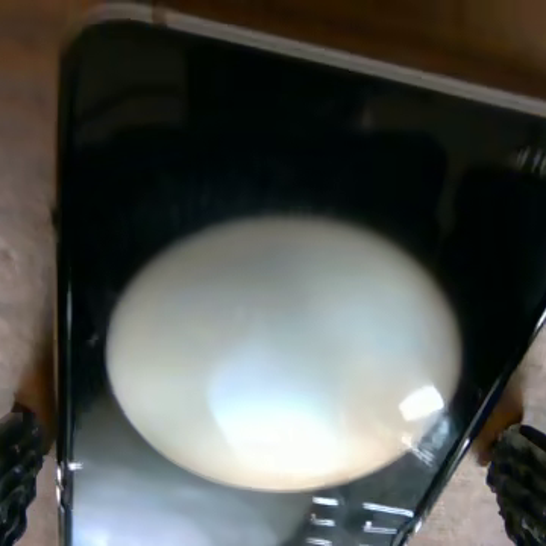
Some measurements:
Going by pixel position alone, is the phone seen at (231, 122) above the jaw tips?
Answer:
yes
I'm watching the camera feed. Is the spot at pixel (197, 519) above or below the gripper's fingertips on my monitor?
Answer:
below
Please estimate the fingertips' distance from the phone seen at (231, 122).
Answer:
62 millimeters
